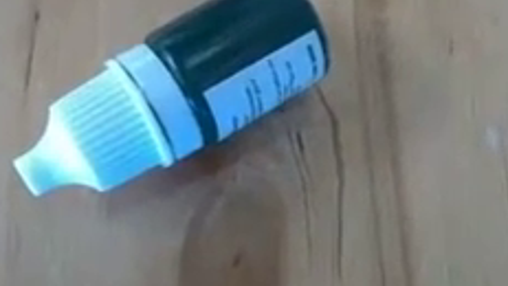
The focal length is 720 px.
**Question:** With the gripper opened to 30 mm, will the white cap at (100,144) fit between the fingers?
**Answer:** yes

**Question:** What is the real-world size of the white cap at (100,144) at its longest, in millimeters?
**Answer:** close to 21 mm

